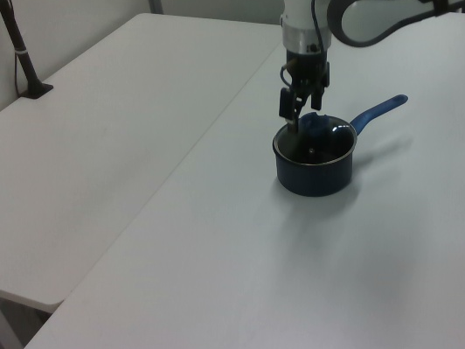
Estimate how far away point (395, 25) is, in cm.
79.1
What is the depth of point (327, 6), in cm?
88.1
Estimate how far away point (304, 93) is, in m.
0.983
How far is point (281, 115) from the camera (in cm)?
98.0
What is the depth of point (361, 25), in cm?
78.0
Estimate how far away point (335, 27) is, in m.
0.806
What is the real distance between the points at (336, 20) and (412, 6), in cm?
11.2
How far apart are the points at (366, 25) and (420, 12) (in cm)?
8.2
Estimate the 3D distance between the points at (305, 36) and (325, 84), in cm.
18.2
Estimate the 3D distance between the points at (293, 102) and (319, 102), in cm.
12.5
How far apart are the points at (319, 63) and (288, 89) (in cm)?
7.1
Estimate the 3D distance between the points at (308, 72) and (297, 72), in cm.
2.1
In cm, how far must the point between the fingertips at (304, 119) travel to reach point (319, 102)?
4.8
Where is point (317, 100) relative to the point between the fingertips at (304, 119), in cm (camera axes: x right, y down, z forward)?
2.7, -3.9, 1.2
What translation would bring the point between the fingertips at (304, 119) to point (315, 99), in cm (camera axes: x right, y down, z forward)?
2.3, -4.1, 1.4
